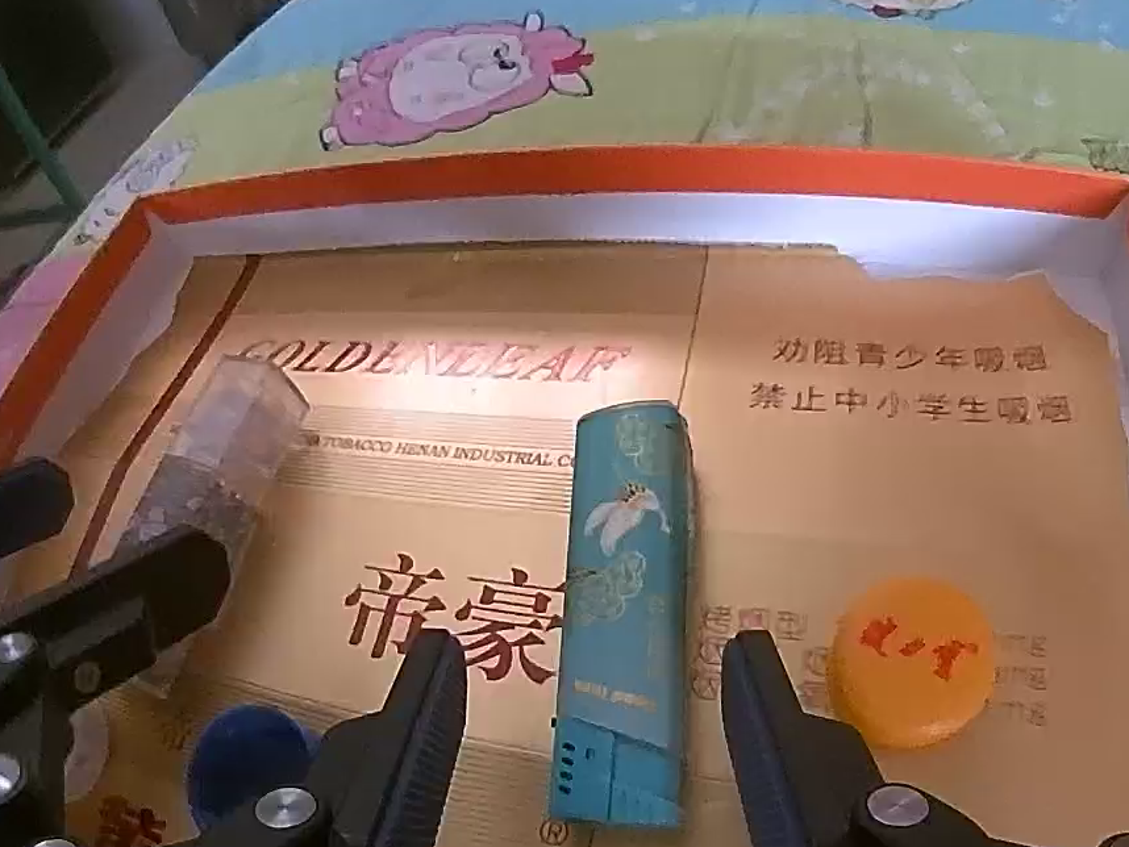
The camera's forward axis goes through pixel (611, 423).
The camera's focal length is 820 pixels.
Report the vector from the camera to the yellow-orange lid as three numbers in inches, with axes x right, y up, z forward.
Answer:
(2.0, -1.5, 4.9)
